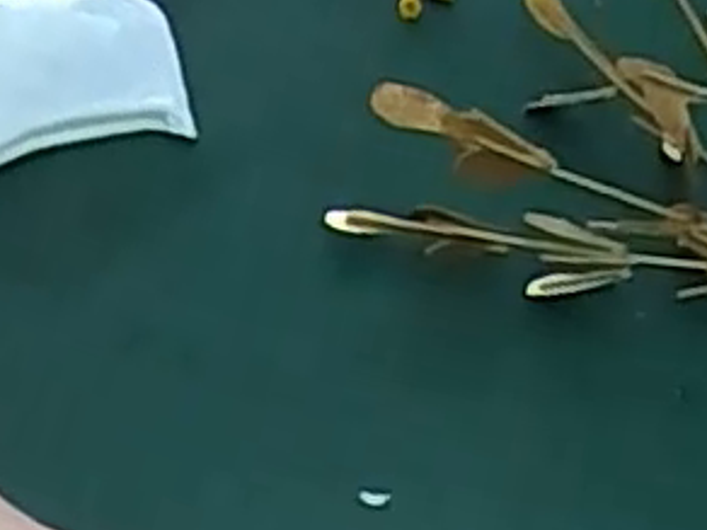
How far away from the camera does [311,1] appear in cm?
46.1

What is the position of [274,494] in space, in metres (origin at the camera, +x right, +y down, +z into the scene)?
(-0.022, 0.063, 0.389)

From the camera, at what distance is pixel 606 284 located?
0.39 metres

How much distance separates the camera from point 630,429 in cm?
38.0

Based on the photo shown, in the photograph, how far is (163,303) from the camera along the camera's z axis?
1.314ft

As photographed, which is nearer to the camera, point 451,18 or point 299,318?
point 299,318

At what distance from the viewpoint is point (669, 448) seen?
0.38 metres

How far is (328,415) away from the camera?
39.0cm

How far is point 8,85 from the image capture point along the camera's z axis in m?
0.43

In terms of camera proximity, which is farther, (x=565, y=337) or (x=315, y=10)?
(x=315, y=10)

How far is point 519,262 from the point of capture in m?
0.39

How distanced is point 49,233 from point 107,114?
0.04 m

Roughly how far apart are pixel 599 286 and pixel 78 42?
0.18m

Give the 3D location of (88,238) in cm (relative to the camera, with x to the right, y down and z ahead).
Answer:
(-7.8, -0.8, 41.3)

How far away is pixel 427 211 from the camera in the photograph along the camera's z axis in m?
0.39

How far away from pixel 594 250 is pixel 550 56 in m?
0.08

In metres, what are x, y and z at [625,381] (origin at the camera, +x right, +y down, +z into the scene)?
(0.072, 0.031, 0.384)

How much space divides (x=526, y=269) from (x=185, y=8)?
0.15 metres

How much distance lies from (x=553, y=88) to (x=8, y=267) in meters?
0.17

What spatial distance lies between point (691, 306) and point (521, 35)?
0.11 m
